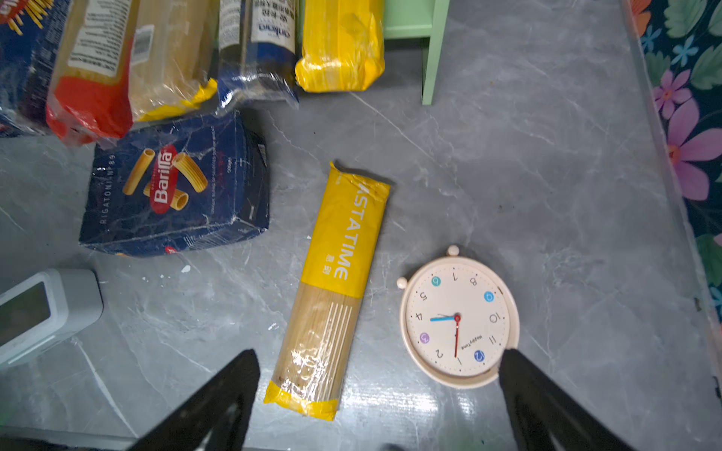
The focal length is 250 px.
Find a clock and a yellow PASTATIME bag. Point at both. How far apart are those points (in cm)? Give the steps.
Clock: pixel (460, 315), depth ≈ 27.5 cm
Yellow PASTATIME bag: pixel (304, 386), depth ≈ 27.3 cm
Gap in the image plane ≈ 18.3 cm
Depth gap = 27.5 - 27.3 = 0.2 cm
Distance = √(gap in the image plane² + depth gap²) = √(18.3² + 0.2²) = 18.3 cm
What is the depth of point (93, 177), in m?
0.317
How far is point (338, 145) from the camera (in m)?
0.367
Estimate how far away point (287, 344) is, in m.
0.290
